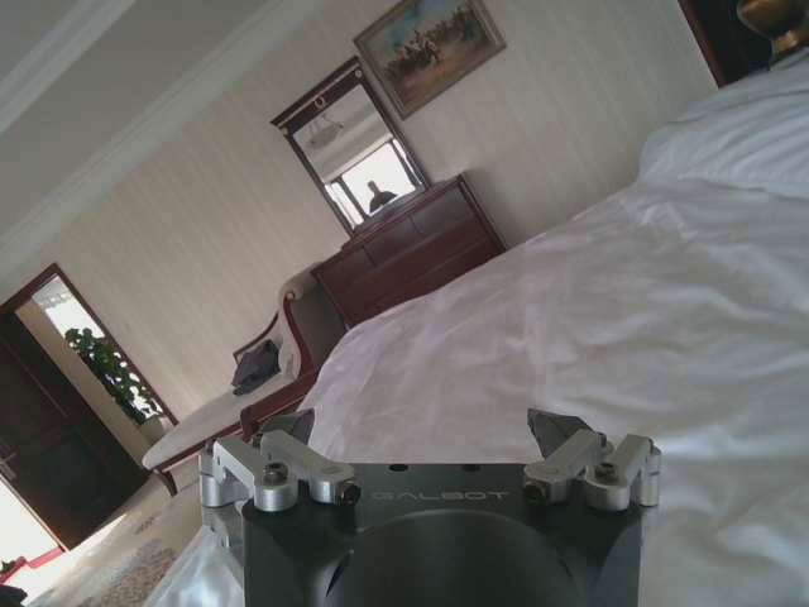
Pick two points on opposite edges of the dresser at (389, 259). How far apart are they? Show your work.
Actual span: about 114.4 cm
Edges: (327, 294), (482, 209)
Span in the image = sqrt((482 - 327)^2 + (294 - 209)^2) = 177 px
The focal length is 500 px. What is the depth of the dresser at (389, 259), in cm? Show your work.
Distance from the camera = focal length * actual span / span in the image = 500 * 114.4 / 177 = 323.2 cm
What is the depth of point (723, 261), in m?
0.686
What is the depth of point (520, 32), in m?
3.072
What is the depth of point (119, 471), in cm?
455.3
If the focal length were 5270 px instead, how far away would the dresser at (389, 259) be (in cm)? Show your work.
Distance from the camera = focal length * actual span / span in the image = 5270 * 114.4 / 177 = 3406.1 cm
